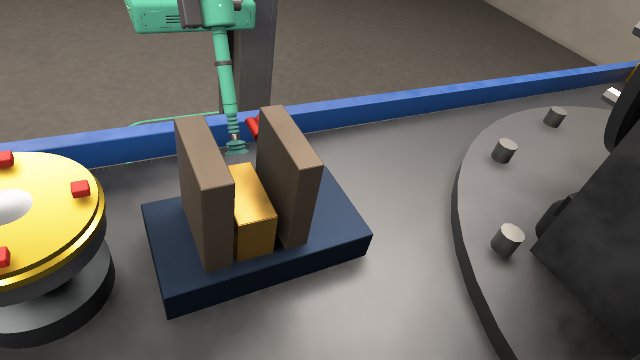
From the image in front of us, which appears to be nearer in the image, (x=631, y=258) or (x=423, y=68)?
(x=631, y=258)

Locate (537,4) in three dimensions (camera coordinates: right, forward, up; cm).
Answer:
(221.7, 409.9, 178.9)

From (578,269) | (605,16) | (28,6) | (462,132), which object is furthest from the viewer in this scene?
(605,16)

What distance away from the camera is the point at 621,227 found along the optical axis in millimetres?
488

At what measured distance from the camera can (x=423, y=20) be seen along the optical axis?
3840 mm

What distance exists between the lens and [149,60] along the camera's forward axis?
2514 mm

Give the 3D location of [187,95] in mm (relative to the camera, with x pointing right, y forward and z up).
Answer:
(-759, 2304, 484)

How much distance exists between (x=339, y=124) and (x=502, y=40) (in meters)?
3.62

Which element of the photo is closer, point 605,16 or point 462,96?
point 462,96

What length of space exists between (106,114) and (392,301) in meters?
2.00

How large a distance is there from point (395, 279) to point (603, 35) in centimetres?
416.9

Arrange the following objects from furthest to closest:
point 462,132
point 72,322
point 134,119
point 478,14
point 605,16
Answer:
point 478,14 > point 605,16 > point 134,119 > point 462,132 > point 72,322

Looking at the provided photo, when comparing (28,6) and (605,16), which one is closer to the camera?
(28,6)

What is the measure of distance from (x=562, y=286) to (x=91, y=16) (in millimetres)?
3239

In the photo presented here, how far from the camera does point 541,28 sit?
4111mm

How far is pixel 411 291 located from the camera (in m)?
0.56

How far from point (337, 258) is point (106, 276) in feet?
0.94

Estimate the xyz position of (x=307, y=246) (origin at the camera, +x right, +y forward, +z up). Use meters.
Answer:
(-0.016, 0.525, -0.087)

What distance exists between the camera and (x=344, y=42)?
10.438ft

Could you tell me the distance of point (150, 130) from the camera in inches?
25.32

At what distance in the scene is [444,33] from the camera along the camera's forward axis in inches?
144.84

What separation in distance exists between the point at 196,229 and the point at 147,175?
0.762 feet

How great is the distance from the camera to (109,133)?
62.2cm
